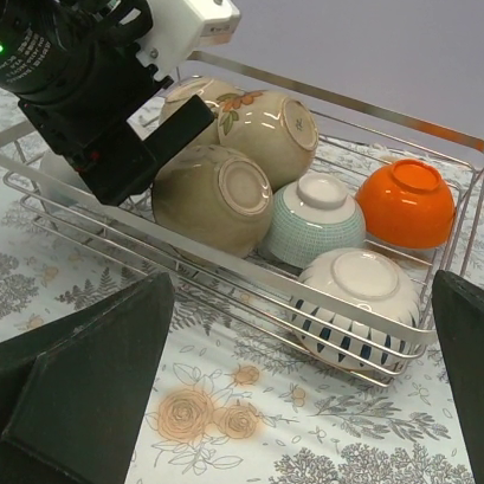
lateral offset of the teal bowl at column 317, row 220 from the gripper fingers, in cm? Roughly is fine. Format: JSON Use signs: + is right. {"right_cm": 1}
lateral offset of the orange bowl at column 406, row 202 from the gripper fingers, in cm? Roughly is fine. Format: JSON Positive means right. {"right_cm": 10}
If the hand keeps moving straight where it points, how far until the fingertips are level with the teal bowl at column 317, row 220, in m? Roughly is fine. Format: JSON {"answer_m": 0.20}
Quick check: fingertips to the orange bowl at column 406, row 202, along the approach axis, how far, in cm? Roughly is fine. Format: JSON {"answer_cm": 24}
